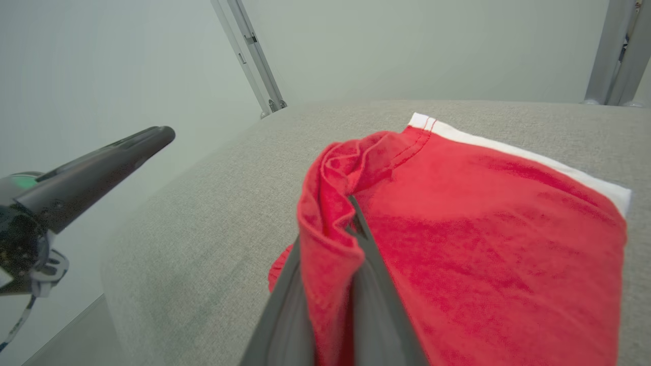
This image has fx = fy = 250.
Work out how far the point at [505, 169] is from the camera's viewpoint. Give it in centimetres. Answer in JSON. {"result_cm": 21.8}
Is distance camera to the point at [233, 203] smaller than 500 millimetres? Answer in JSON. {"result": true}
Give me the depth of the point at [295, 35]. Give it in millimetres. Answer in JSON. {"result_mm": 811}
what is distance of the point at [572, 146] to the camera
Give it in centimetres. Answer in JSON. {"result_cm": 22.9}
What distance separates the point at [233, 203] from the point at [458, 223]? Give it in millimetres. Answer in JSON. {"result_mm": 252}
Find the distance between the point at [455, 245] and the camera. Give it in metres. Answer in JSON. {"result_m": 0.182}
